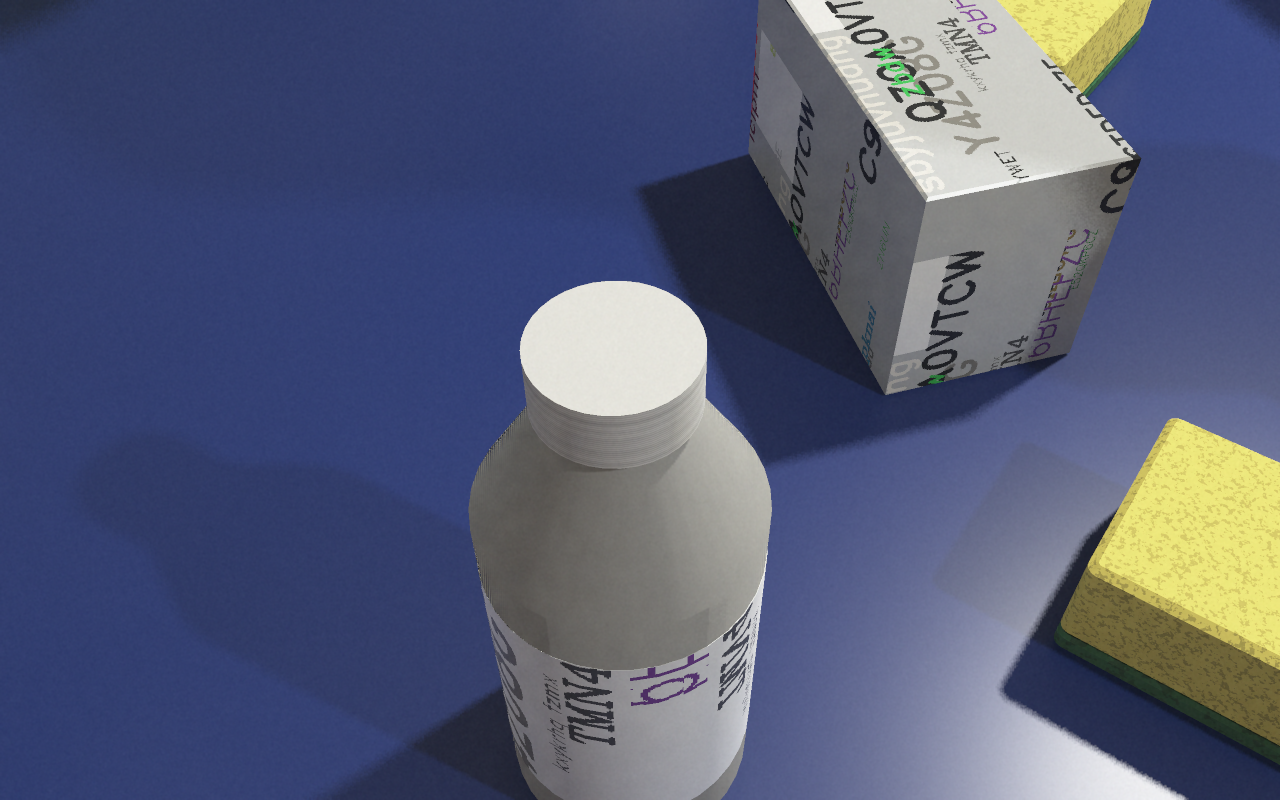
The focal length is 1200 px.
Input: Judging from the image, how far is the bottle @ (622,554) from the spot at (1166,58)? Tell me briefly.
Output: Approximately 0.388 m.
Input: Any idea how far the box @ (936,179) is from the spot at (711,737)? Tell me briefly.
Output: Estimated: 0.155 m.
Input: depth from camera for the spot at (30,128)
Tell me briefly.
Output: That's 0.459 m.
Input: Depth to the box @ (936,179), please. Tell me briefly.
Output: Depth: 0.311 m.
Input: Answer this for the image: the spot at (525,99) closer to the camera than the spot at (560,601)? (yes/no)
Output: No.
